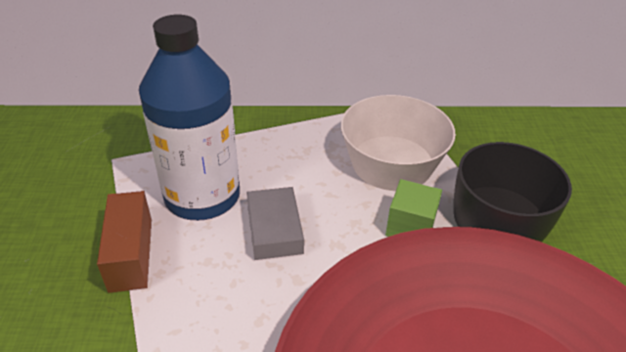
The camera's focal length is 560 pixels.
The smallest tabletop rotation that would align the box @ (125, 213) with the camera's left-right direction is 81 degrees.
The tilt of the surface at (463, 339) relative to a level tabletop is 0 degrees.
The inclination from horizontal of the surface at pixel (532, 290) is 28 degrees.
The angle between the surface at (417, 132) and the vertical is 17 degrees.
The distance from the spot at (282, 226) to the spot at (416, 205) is 4 inches.
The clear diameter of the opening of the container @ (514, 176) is 3 inches.
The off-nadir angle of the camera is 48 degrees.
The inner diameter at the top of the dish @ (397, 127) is 4 inches.
